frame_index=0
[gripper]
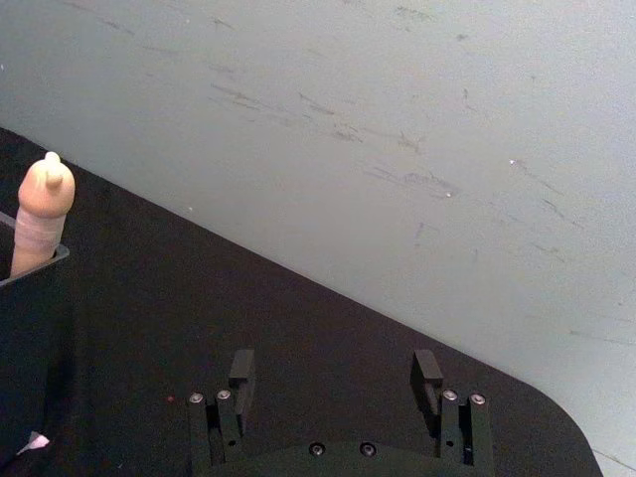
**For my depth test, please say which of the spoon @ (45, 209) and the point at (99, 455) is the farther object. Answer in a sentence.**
The more distant is the point at (99, 455).

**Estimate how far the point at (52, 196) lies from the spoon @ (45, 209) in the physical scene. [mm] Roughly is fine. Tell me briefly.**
About 6 millimeters.

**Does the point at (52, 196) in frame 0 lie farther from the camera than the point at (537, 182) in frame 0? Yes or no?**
no

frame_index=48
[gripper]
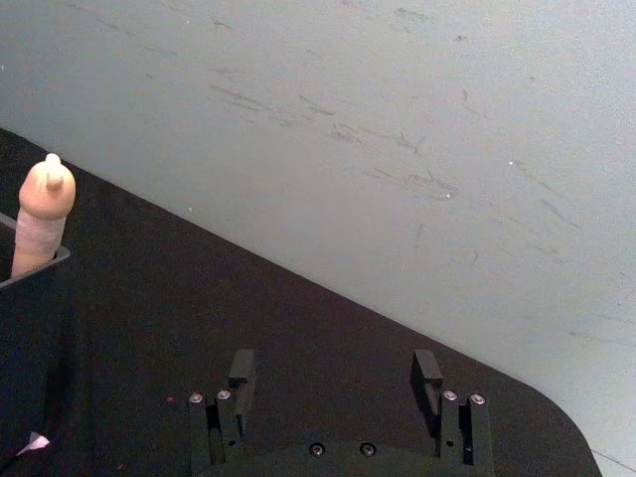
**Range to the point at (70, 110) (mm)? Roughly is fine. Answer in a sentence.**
Its depth is about 473 millimeters.

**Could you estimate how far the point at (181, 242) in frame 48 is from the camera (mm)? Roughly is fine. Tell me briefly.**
Close to 425 millimeters.

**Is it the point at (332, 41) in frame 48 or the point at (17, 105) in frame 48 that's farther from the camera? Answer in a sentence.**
The point at (17, 105) in frame 48 lies farther out.

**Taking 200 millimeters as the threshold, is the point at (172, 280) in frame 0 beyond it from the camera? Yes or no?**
yes

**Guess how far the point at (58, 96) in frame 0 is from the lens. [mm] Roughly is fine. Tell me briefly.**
Close to 470 millimeters.

